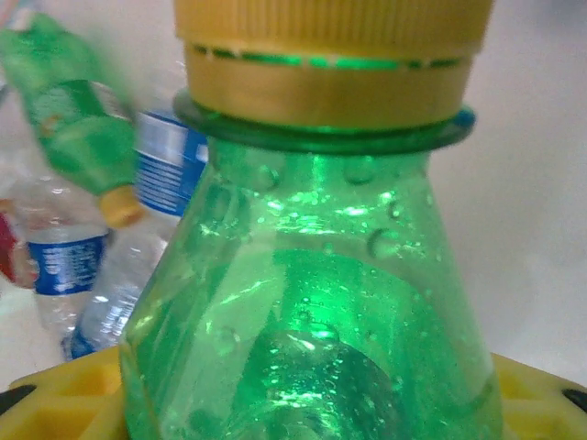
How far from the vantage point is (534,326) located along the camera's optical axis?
150 millimetres

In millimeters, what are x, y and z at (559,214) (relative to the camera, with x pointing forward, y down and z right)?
(140, -2, 105)

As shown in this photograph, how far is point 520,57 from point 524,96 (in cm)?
1.5

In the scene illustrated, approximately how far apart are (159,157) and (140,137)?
0.059 ft

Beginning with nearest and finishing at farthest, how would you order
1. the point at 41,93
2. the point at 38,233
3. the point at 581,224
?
the point at 581,224 < the point at 41,93 < the point at 38,233

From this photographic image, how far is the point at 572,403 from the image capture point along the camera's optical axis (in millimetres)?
60

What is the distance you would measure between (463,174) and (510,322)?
0.067 meters

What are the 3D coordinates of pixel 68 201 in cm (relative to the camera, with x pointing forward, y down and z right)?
(26.5, -1.4, -16.5)

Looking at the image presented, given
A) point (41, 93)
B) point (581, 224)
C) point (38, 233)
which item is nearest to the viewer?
point (581, 224)

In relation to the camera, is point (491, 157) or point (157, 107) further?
point (157, 107)

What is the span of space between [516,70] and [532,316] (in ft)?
0.332

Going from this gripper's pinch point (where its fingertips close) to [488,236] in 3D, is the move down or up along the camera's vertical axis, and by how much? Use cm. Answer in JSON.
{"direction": "up", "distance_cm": 2.7}

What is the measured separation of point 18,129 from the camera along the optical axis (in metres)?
0.368

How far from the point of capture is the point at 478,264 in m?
0.158

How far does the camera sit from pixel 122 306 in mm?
218

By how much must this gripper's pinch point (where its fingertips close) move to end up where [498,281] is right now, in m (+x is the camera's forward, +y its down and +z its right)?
(0.061, -0.007, 0.088)

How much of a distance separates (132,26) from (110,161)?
0.105 meters

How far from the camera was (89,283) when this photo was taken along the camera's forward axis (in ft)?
0.910

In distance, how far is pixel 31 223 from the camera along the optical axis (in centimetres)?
26.1

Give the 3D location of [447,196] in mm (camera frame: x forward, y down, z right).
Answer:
(161, -11, 70)

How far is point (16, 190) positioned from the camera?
29.6cm

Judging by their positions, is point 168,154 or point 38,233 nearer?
point 168,154

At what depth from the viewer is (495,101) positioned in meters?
0.146

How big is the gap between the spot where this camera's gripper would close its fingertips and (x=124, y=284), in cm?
16.0

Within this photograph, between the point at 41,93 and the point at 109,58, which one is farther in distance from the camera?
the point at 109,58

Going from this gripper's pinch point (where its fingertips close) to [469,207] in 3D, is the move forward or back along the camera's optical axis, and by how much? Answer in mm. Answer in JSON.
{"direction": "forward", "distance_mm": 63}
